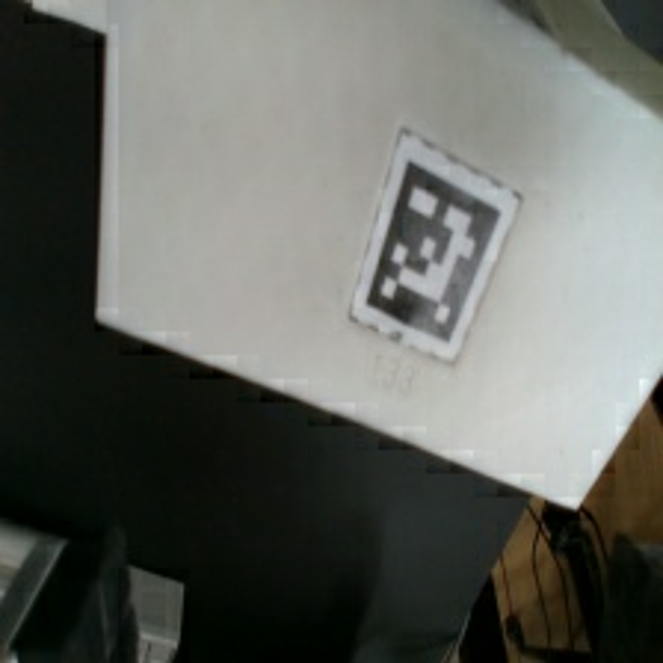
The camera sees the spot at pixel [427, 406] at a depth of 108 mm.
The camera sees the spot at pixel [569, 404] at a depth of 109 mm.
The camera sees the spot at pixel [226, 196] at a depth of 84 mm.
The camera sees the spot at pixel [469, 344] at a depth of 102 mm.
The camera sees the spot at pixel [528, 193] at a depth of 88 mm.
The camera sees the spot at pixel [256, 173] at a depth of 83 mm.
